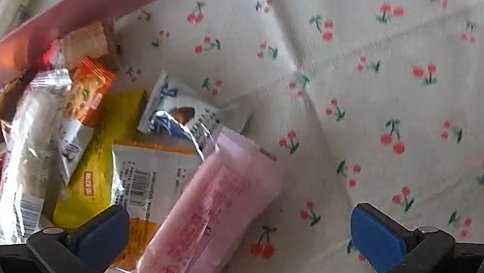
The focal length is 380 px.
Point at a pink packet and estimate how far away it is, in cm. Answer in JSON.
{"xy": [204, 220], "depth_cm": 17.2}
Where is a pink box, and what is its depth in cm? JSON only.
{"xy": [79, 6], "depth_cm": 24.8}
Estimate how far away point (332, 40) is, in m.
0.214
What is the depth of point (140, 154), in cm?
20.5
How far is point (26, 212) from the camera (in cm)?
19.9
